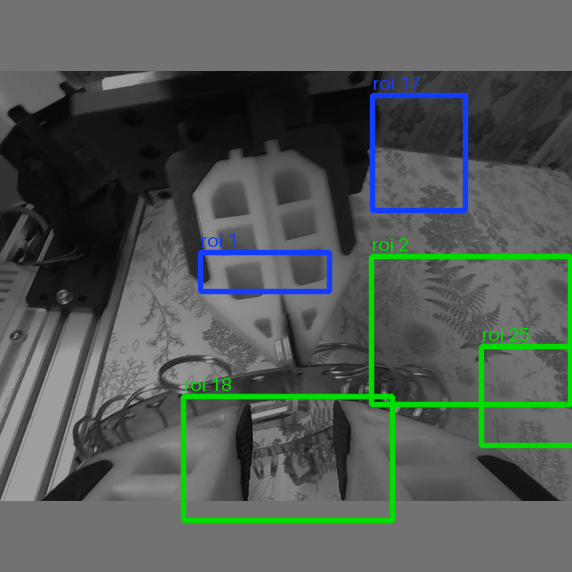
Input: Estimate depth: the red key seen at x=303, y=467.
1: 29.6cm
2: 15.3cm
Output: 1
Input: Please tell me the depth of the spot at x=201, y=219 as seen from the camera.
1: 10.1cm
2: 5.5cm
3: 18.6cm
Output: 1
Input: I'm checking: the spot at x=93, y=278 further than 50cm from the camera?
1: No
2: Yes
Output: 1
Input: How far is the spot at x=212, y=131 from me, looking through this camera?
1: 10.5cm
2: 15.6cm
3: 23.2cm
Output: 1
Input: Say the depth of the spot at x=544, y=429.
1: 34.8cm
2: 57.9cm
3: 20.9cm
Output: 1
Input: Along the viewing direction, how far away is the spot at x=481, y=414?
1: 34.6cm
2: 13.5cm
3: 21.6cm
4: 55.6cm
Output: 1
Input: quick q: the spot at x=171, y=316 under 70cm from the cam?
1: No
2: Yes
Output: 2
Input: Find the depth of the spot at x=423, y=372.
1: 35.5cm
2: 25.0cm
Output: 1
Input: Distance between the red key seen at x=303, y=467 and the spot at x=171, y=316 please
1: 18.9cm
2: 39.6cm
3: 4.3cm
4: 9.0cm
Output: 1
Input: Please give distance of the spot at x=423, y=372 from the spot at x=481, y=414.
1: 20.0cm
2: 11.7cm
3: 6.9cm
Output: 3
